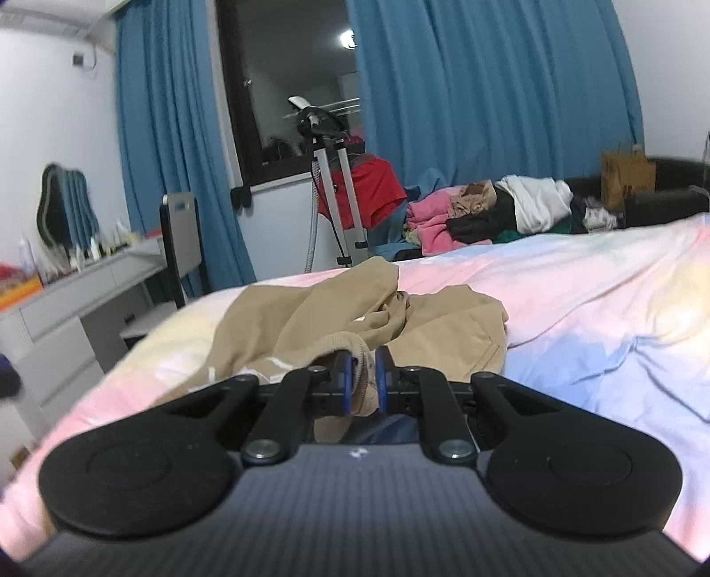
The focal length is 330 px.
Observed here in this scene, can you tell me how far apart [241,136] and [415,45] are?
104.9cm

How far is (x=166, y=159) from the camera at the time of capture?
1504mm

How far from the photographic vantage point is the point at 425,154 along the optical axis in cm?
142.0

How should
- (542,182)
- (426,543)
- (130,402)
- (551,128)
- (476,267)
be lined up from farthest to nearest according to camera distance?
(551,128) > (542,182) > (476,267) > (130,402) > (426,543)

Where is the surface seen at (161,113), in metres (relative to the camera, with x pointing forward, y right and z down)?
(1.418, -1.101, -0.899)

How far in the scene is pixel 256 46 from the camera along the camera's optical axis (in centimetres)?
148.8

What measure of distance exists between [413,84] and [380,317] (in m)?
1.35

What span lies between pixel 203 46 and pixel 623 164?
2.17 metres

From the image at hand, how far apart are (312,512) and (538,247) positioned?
1.927ft

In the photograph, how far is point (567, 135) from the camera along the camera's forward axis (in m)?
1.29

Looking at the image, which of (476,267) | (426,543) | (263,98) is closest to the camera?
(426,543)

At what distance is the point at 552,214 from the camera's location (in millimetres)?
962

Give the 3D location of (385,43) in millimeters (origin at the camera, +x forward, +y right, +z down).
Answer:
(1257, 117, -1083)

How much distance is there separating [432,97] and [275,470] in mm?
1572

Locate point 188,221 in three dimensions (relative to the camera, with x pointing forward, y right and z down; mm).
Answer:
(1298, -754, -242)

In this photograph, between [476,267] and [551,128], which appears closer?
[476,267]

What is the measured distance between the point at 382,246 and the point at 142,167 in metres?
1.44

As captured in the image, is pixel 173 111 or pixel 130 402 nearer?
pixel 130 402

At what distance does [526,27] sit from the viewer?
3.676 feet

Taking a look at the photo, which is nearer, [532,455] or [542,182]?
[532,455]

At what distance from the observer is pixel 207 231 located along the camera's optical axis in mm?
1579

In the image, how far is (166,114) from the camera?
1.43 meters

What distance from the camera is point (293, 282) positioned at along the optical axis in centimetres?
55.9
